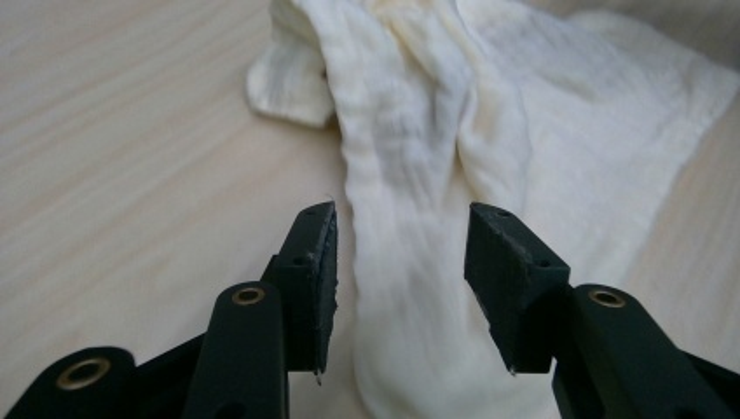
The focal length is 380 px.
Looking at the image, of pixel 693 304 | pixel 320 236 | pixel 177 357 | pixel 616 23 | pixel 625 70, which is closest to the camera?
pixel 177 357

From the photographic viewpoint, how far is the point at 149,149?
18.3cm

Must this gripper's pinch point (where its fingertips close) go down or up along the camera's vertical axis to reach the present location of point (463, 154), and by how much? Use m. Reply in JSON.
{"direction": "up", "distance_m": 0.034}

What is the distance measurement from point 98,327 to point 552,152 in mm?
216

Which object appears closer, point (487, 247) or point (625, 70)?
point (487, 247)

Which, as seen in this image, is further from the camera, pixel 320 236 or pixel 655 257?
pixel 655 257

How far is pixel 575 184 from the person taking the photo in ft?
0.608

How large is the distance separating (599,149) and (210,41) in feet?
0.740

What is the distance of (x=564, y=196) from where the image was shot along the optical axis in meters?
0.182

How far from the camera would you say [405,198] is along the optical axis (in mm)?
176

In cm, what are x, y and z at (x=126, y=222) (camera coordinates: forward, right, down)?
(16.4, -10.6, 0.6)

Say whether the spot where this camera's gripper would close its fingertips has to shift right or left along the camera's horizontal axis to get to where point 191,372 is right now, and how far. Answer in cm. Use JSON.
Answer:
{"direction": "left", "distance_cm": 4.0}

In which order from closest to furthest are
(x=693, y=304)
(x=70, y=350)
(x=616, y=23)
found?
(x=70, y=350), (x=693, y=304), (x=616, y=23)

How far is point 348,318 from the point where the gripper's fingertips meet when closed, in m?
0.054

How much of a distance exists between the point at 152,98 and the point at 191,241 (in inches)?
3.54

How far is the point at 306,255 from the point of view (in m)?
0.076

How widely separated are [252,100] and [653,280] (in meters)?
0.209

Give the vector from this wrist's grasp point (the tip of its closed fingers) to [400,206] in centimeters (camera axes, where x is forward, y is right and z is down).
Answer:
(6.1, 0.4, -0.9)

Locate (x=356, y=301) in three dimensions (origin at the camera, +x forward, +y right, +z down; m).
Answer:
(0.153, -0.005, 0.037)

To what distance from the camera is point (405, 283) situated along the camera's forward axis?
157 millimetres

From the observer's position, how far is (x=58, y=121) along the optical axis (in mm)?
188

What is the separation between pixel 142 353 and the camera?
5.48 inches

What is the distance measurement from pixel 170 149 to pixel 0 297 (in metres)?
0.087

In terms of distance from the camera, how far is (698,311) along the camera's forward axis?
15.8 centimetres

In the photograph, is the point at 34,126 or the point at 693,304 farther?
the point at 34,126

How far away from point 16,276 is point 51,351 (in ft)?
0.122

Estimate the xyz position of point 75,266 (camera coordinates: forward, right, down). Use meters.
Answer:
(0.154, -0.120, 0.023)
